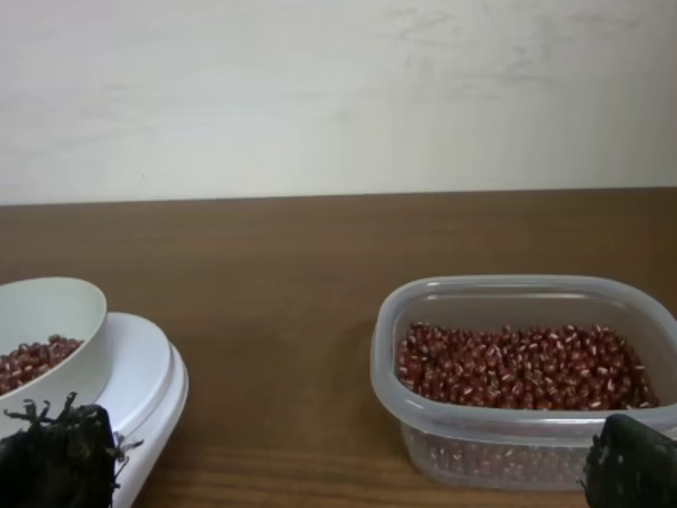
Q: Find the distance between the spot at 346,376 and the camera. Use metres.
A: Around 0.352 metres.
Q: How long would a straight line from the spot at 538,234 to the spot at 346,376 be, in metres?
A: Around 0.273 metres, point to point.
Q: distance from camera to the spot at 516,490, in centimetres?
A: I'd estimate 26.0 centimetres.
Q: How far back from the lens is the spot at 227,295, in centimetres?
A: Looks like 45.7 centimetres.
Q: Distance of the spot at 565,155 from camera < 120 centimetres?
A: yes
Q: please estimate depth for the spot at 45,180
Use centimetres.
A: The spot at 45,180 sits about 67.5 centimetres away.
